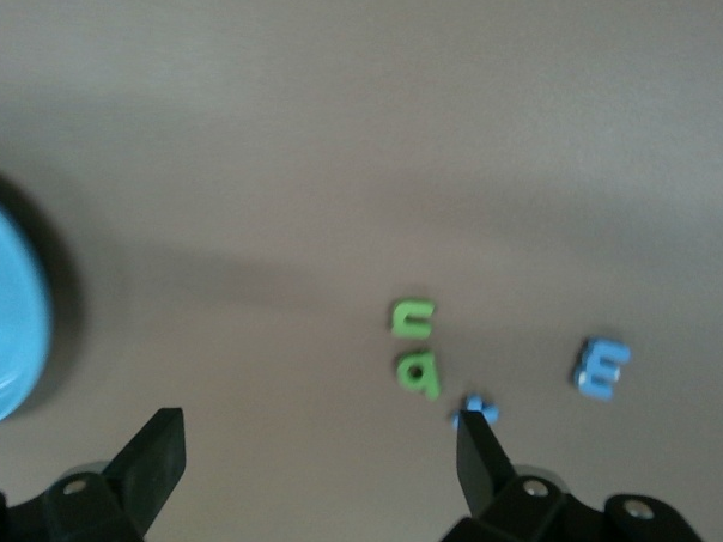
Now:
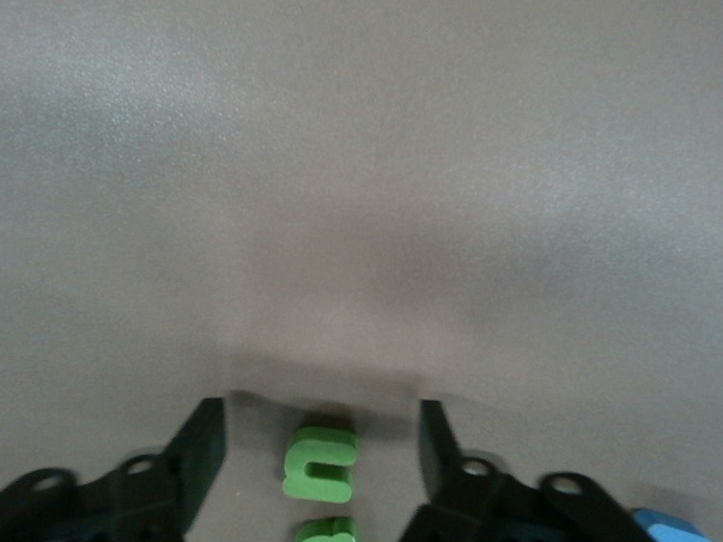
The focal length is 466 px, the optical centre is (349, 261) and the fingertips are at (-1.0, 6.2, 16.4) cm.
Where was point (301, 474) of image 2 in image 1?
[401, 323]
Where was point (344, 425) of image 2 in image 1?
[424, 296]
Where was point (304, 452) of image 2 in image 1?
[404, 310]
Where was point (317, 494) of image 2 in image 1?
[411, 335]
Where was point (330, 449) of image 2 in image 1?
[418, 308]
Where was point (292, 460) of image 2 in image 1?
[397, 315]
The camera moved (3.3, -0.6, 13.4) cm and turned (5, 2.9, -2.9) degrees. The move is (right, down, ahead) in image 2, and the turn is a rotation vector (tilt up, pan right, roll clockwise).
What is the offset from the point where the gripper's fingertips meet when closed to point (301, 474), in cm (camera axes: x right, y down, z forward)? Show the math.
In image 1: (401, 323)
Lens distortion: small
Corrected for the turn = (401, 323) rotated by (-5, -2.9, 2.9) degrees = (374, 367)
Disparity in y = 367 - 474 = -107 px
Pixels from centre = 367 - 261 = 106 px
Depth = (focal length · move down - pixels from centre · move ahead) / disparity = (466 · (-0.6) - 106 · 13.4) / (-107) = (-279.6 - 1420.4) / (-107) = -1700 / (-107) = 15.9 cm
Right of the camera = (x - centre x) · depth / focal length = (301 - 349) · 15.9 / 466 = -1.6 cm
Down from the camera = (y - centre y) · depth / focal length = (474 - 261) · 15.9 / 466 = 7.3 cm
Offset = (right, down, depth) - fingertips = (-1.6, 7.3, 15.9) - (-1.0, 6.2, 16.4) = (-0.6, 1.1, -0.5) cm
Is that point where the fingertips would close? maybe
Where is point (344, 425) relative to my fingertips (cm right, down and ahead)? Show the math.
In image 1: (424, 296)
Lens distortion: small
Corrected for the turn = (424, 296) rotated by (-5, -2.9, 2.9) degrees = (398, 340)
Disparity in y = 340 - 425 = -85 px
Pixels from centre = 340 - 261 = 79 px
Depth = (focal length · move down - pixels from centre · move ahead) / disparity = (466 · (-0.6) - 79 · 13.4) / (-85) = (-279.6 - 1058.6) / (-85) = -1338.2 / (-85) = 15.7 cm
Right of the camera = (x - centre x) · depth / focal length = (344 - 349) · 15.7 / 466 = -0.2 cm
Down from the camera = (y - centre y) · depth / focal length = (425 - 261) · 15.7 / 466 = 5.5 cm
Offset = (right, down, depth) - fingertips = (-0.2, 5.5, 15.7) - (-1.0, 6.2, 16.4) = (0.8, -0.7, -0.7) cm
Is that point where the fingertips would close? yes
